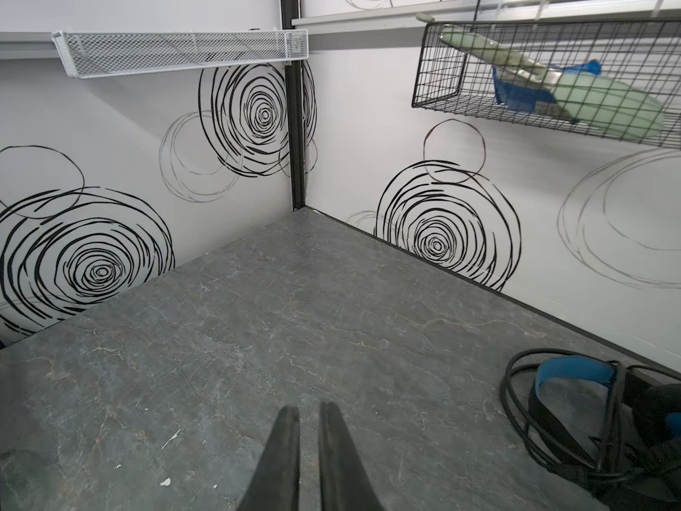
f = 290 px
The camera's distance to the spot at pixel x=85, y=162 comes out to 18 inches.
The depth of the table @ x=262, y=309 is 20 inches.
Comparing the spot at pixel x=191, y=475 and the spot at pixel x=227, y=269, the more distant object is the spot at pixel x=227, y=269.
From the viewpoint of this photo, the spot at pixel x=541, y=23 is 16 inches away.
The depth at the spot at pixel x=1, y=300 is 17 inches.
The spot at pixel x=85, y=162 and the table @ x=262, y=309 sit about 16 inches from each other.
